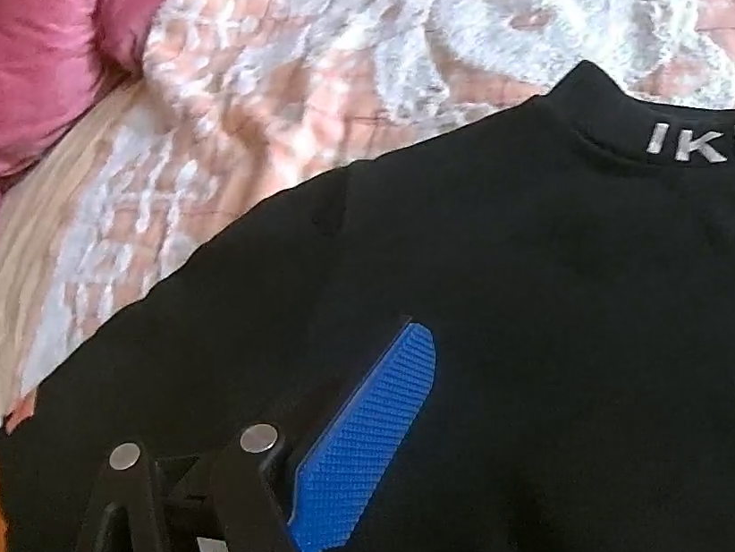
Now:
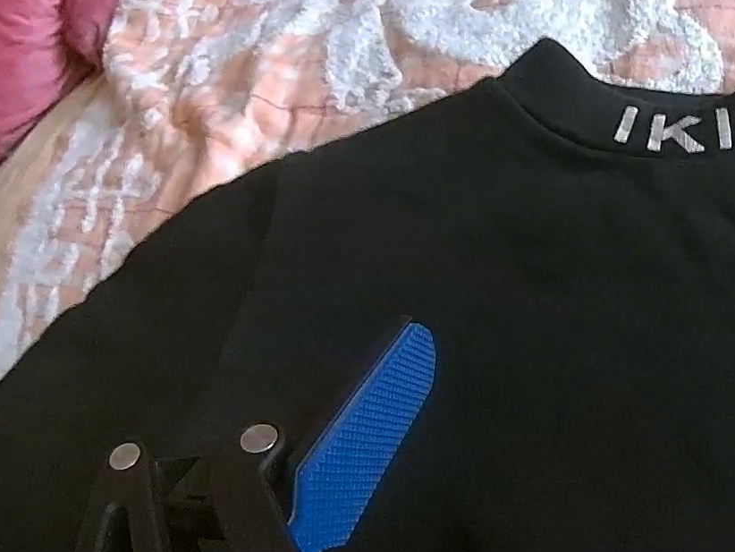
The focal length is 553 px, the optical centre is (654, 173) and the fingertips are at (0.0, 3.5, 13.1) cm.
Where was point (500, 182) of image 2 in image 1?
[550, 188]
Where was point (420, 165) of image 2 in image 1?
[480, 173]
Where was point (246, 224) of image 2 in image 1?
[315, 226]
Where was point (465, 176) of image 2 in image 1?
[520, 183]
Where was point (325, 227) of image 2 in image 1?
[395, 228]
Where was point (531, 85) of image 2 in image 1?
[575, 103]
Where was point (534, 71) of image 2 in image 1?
[577, 90]
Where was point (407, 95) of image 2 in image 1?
[456, 109]
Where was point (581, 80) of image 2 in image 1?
[617, 98]
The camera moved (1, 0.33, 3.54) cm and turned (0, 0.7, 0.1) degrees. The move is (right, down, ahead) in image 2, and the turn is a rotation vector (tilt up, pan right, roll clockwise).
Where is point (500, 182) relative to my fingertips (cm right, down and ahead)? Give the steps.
Same point in image 1: (550, 188)
Lens distortion: too large to triangulate
Depth ≈ 20.3 cm
Right of the camera = (x - centre x) · depth / focal length = (500 - 654) · 20.3 / 553 = -5.7 cm
Down from the camera = (y - centre y) · depth / focal length = (182 - 173) · 20.3 / 553 = 0.3 cm
From the fingertips = (right, down, depth) - fingertips = (-5.7, 0.3, 20.3) - (0.0, 3.5, 13.1) = (-5.7, -3.2, 7.2) cm
Is that point where the fingertips would close? no
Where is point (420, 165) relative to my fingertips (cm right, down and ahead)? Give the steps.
Same point in image 1: (480, 173)
Lens distortion: too large to triangulate
Depth ≈ 20.1 cm
Right of the camera ≈ -9.1 cm
Down from the camera ≈ -0.3 cm
From the fingertips = (right, down, depth) - fingertips = (-9.1, -0.3, 20.1) - (0.0, 3.5, 13.1) = (-9.1, -3.8, 7.0) cm
Is that point where the fingertips would close? no
